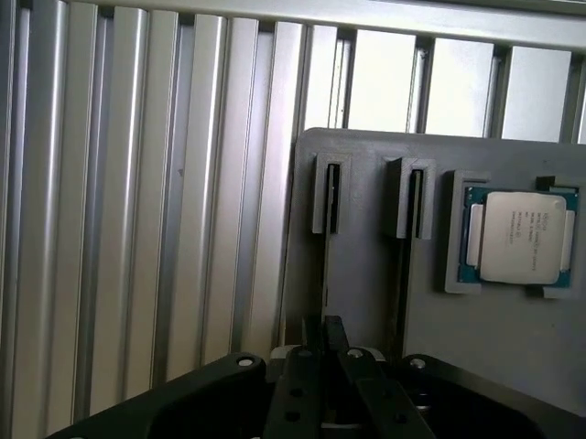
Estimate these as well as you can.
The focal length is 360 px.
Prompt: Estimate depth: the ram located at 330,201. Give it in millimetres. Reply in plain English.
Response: The estimated depth of the ram located at 330,201 from the camera is 159 mm.

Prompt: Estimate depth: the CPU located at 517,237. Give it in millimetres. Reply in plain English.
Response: The estimated depth of the CPU located at 517,237 from the camera is 166 mm.

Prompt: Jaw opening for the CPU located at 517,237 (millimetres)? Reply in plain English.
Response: The estimated width of the CPU located at 517,237 is 52 mm.

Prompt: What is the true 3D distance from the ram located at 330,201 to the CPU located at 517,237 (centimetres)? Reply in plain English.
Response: The distance of the ram located at 330,201 from the CPU located at 517,237 is about 8.9 cm.

